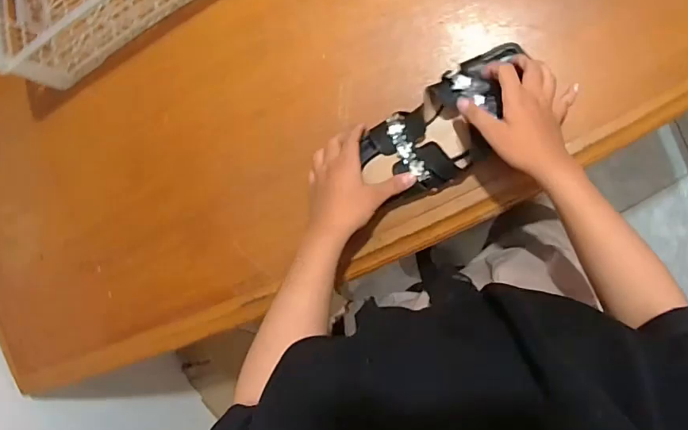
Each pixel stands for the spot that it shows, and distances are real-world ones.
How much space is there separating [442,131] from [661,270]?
27.6cm

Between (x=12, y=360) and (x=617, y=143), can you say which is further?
(x=12, y=360)

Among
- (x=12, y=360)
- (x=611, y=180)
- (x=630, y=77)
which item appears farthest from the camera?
(x=611, y=180)

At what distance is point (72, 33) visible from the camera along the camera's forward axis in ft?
2.081

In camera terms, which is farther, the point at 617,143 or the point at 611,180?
the point at 611,180

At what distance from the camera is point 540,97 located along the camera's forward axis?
46.1 cm

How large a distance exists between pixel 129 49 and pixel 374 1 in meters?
0.363

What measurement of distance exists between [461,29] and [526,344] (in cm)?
38.7

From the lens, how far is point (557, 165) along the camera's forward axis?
42.5 centimetres

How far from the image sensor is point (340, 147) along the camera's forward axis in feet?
1.773

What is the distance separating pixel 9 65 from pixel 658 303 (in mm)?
796

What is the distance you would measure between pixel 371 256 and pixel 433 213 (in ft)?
0.297

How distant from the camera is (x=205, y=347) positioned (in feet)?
4.323

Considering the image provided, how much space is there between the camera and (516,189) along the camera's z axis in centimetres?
55.0

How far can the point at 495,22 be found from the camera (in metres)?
0.540

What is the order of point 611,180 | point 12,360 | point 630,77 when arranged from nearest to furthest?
point 630,77 → point 12,360 → point 611,180

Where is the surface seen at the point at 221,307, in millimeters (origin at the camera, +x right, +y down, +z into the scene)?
(-163, 126, 632)

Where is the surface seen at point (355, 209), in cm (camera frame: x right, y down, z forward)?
(1.1, -0.6, 49.7)

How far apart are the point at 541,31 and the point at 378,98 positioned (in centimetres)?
21.9

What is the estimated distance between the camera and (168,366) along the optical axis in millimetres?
1296

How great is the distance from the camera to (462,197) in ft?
1.841

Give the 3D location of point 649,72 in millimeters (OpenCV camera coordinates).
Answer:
(372, -164, 492)
